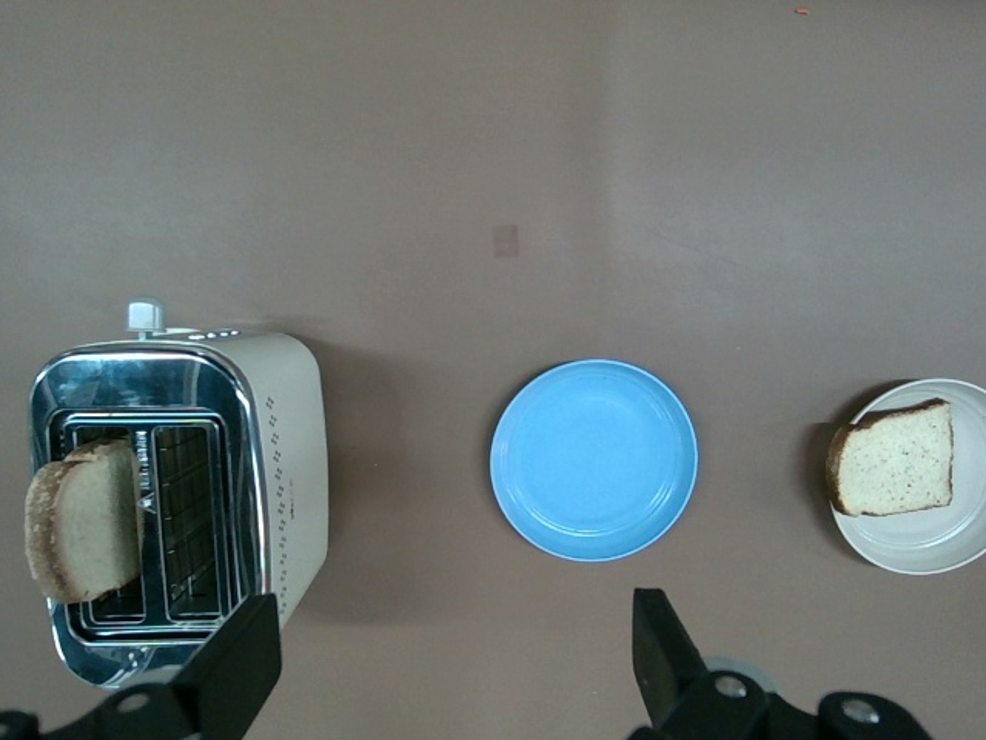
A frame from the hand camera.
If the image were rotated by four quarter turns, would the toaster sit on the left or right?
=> Left
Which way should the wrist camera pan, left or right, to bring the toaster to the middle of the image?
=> Left
